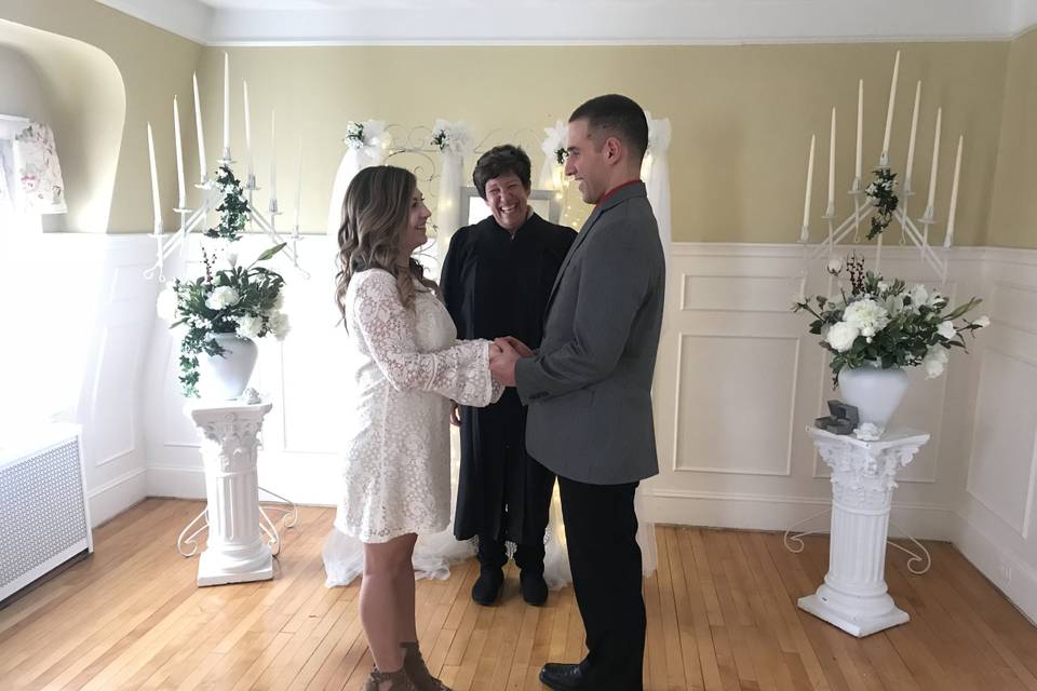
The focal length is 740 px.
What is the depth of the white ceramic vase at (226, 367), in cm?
305.5
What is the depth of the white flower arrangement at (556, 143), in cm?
313.5
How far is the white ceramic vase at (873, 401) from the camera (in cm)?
281.2
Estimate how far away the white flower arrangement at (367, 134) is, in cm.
318.2
